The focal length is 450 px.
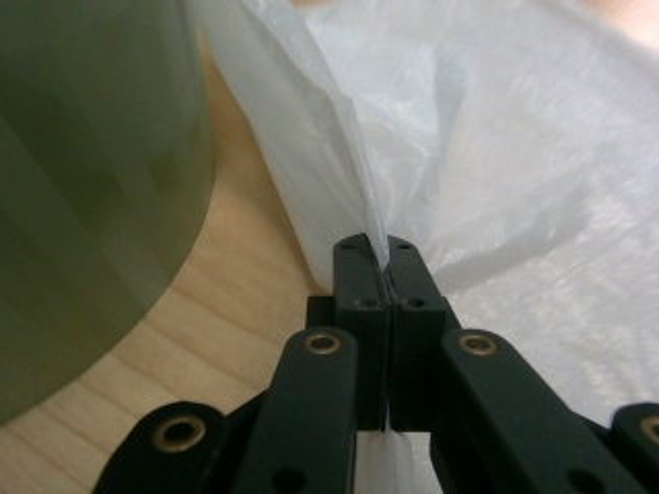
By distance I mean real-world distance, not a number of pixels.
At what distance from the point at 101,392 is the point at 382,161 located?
0.094m

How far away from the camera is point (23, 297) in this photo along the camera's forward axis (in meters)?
0.084

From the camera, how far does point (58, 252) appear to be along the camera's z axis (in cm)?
8.5

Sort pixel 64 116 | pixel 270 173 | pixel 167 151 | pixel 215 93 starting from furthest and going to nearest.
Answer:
pixel 215 93 > pixel 270 173 > pixel 167 151 > pixel 64 116

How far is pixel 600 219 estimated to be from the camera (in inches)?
5.22

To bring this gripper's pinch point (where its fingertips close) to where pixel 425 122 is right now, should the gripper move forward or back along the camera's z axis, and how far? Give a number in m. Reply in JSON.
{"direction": "forward", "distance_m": 0.031}

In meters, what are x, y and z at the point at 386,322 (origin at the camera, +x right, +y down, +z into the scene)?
(0.010, 0.013, 0.077)

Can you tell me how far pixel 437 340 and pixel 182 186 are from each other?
0.076 metres

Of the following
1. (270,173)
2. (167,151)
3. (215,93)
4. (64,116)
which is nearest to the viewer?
(64,116)

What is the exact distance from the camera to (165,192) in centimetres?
10.8

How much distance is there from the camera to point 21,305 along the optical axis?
0.085m

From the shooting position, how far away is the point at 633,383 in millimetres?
106

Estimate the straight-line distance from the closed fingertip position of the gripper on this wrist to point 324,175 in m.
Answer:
0.028

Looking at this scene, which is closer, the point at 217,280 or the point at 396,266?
the point at 396,266

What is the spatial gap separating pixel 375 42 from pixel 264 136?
7.1cm

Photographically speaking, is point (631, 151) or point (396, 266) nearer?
point (396, 266)

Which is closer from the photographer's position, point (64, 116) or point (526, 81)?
point (64, 116)

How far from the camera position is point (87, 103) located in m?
0.077

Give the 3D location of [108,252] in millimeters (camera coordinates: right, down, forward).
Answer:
(-48, 1, 97)

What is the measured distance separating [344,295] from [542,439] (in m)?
0.038

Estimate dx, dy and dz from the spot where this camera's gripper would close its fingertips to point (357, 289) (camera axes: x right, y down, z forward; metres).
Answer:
(-0.005, 0.001, -0.030)

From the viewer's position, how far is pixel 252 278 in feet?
0.403

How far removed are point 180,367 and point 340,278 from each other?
0.168 feet

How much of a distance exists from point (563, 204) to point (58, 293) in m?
0.135

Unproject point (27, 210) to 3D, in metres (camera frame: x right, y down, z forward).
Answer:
(-0.051, -0.006, 0.076)

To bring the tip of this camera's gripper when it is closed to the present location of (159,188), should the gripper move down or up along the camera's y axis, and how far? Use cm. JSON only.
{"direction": "up", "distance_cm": 2.0}

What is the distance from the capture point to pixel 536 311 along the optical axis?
0.117 metres
